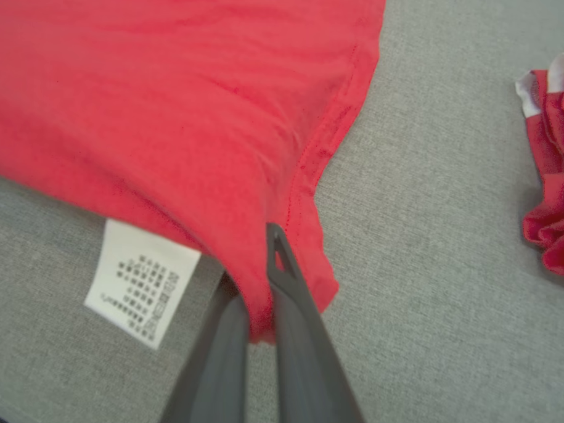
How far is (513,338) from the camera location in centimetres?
16.5

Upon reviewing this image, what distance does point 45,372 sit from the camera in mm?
130

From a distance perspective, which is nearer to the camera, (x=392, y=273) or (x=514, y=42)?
(x=392, y=273)

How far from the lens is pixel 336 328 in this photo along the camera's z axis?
15.1 cm

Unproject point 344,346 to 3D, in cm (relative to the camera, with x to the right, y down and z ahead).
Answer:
(3.0, 6.5, 14.9)

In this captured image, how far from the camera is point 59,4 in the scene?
0.566ft

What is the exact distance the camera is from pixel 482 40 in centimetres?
24.5

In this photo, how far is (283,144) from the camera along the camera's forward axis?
0.492 feet

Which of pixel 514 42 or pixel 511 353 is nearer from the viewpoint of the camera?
pixel 511 353

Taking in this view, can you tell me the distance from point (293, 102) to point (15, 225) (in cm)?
15.9

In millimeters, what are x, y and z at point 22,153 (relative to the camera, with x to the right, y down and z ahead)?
(-126, -28, 131)

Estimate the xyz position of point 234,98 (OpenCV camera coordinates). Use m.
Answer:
(-0.025, -0.059, 0.156)

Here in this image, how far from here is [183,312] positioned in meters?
0.140

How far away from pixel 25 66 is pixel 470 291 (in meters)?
0.268

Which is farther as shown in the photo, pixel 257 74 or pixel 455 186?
pixel 455 186

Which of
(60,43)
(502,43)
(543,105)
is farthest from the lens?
(502,43)

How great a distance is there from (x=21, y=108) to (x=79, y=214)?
59mm

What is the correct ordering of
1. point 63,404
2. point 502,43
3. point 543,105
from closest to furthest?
point 63,404 → point 543,105 → point 502,43

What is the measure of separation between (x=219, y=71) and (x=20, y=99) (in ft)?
0.338

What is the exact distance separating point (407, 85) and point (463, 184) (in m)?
0.074

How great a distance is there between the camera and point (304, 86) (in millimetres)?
168

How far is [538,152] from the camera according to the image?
205mm

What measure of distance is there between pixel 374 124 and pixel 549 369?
0.526 feet
